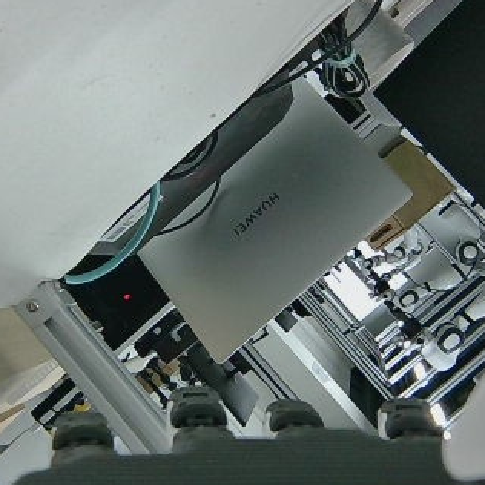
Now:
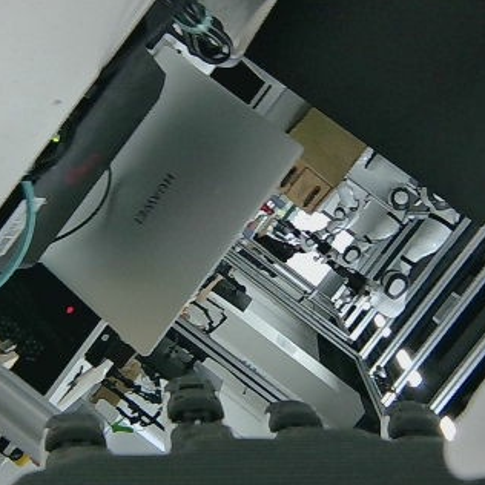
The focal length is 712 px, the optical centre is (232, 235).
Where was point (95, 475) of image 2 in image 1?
on the gripper
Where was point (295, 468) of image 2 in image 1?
on the gripper
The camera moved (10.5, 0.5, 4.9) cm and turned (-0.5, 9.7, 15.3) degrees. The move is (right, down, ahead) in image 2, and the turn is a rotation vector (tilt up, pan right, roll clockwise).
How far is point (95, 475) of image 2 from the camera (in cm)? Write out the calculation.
Same point in image 1: it moves with the camera, so can't triangulate
Depth by eye ~ 9.8 cm
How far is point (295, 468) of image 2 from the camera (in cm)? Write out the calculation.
Same point in image 1: it moves with the camera, so can't triangulate
Depth by eye ~ 9.8 cm
